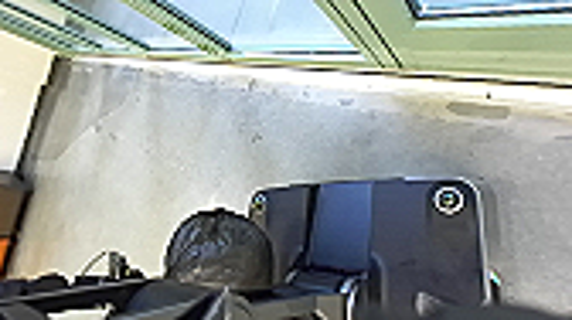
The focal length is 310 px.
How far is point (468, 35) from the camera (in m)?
0.73
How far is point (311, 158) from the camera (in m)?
1.19
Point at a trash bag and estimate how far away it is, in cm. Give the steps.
Location: (219, 250)
Edges: (168, 248), (270, 248)
Apparent span = 270 − 168 = 102 px
True span ≈ 21.1 cm
Depth = focal length × true span / apparent span = 310 × 21.1 / 102 = 64.1 cm
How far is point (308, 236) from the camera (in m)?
0.87
